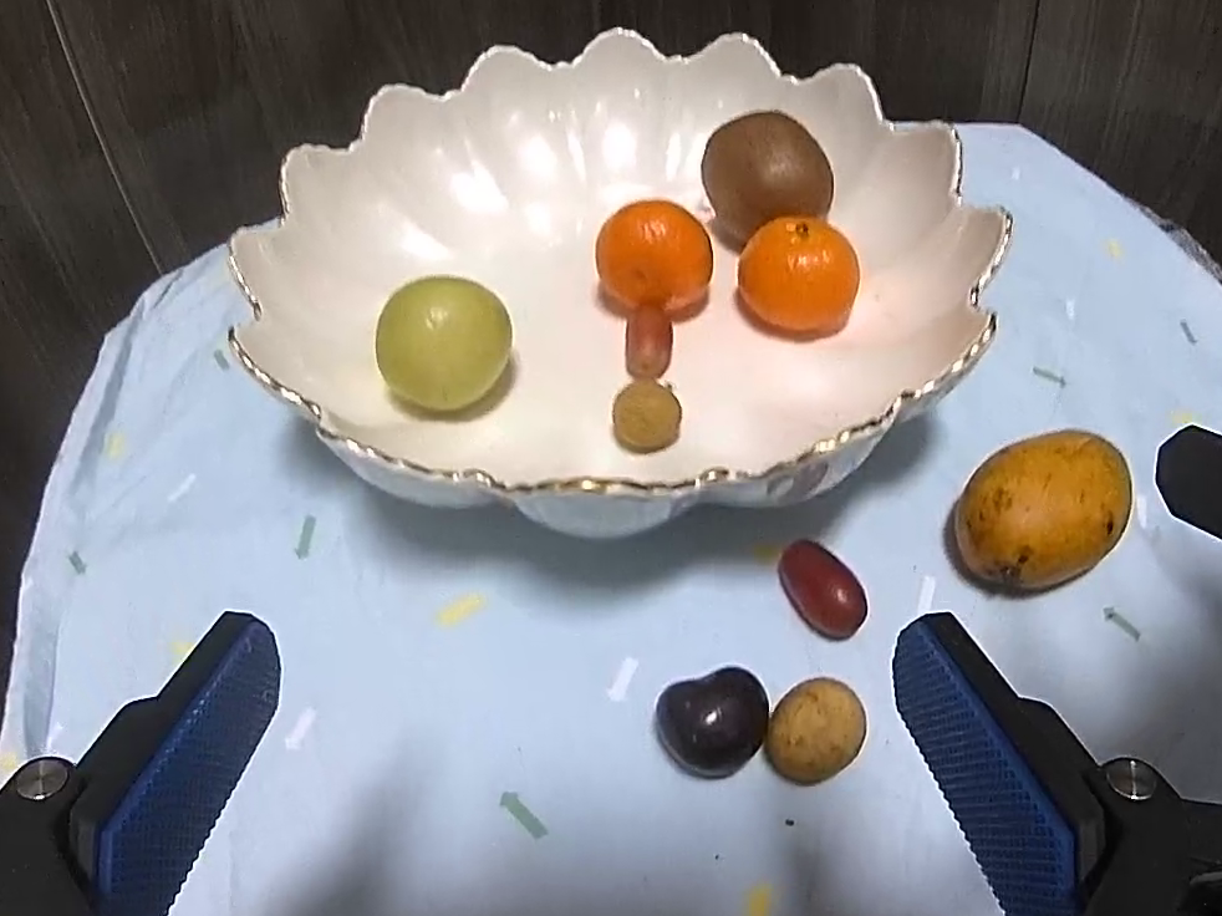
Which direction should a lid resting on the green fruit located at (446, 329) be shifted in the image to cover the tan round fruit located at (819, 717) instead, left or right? right
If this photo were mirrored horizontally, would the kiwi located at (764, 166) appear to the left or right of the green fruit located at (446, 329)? left
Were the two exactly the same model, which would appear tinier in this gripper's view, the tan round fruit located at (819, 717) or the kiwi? the kiwi
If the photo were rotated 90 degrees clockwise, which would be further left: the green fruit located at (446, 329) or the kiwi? the green fruit
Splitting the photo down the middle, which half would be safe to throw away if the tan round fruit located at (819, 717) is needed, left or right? left
